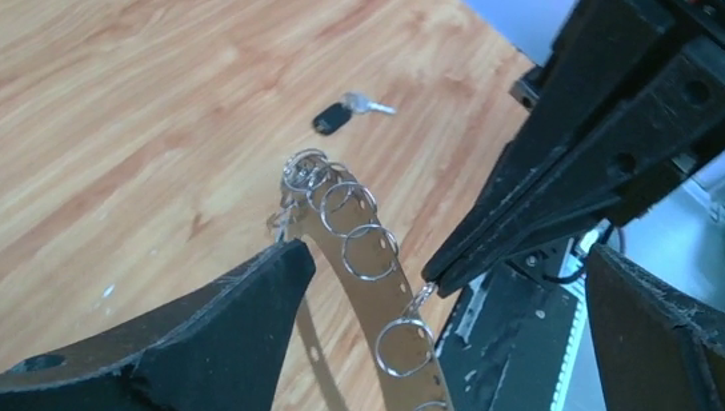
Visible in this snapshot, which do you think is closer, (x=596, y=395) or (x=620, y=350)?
(x=620, y=350)

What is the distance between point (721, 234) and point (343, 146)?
1.964ft

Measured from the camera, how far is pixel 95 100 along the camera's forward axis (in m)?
0.454

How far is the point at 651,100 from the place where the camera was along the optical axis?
16.3 centimetres

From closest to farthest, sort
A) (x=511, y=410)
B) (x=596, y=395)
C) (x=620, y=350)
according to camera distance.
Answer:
(x=620, y=350)
(x=511, y=410)
(x=596, y=395)

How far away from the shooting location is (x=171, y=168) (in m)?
0.453

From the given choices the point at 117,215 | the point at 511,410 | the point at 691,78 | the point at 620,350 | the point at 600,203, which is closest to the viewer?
the point at 620,350

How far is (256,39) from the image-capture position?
55.9 cm

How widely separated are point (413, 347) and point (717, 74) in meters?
0.116

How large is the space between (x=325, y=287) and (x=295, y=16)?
0.295 m

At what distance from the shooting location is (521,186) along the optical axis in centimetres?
19.2

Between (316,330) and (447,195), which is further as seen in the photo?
(447,195)

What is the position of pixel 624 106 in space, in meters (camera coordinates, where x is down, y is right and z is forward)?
(-0.031, 0.081, 0.169)

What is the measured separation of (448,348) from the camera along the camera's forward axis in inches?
18.81

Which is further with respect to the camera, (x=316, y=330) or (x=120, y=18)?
(x=120, y=18)

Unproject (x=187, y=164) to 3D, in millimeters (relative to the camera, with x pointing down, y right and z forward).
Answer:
(-31, -131, 460)

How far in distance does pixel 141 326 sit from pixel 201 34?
478mm

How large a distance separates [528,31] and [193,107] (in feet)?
1.738

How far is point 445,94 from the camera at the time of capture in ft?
2.125

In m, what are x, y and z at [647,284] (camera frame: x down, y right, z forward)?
(0.016, 0.058, 0.111)

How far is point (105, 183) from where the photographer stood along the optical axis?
0.426m

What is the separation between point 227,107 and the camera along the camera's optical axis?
50.5cm

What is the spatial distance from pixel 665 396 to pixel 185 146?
0.428 m
